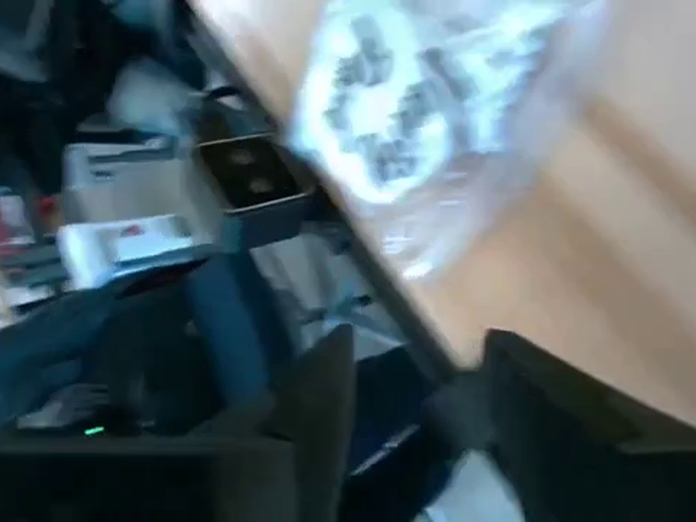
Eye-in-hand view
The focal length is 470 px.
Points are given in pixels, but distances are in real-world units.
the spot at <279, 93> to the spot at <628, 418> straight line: 0.218 metres
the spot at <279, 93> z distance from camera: 0.238 metres
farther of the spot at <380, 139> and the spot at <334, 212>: the spot at <334, 212>
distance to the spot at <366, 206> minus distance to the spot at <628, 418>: 0.145 metres
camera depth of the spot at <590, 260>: 0.132 metres
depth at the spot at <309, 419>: 0.064 metres
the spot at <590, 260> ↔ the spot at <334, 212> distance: 0.122 metres
